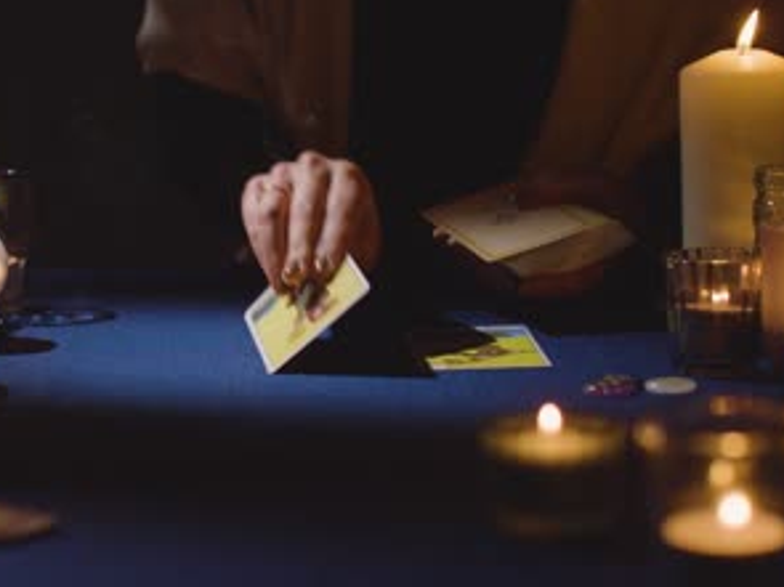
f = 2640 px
1. From the camera, how far is the candle at column 734, row 134, in m? Reply in plain English.
Looks like 1.71 m.
2. From the camera, how far is the yellow tarot card at column 301, row 314, in m? Reply in plain English.
Looks like 1.64 m.
3. From the camera, how far is pixel column 354, row 219, in m? Reply in plain English.
Looks like 1.72 m.
4. From the camera, how far is pixel column 399, row 115, in m? Reply in plain English.
Looks like 2.21 m.
5. From the camera, how far is pixel column 750, row 415, in m? Reply in plain English.
Looks like 1.26 m.
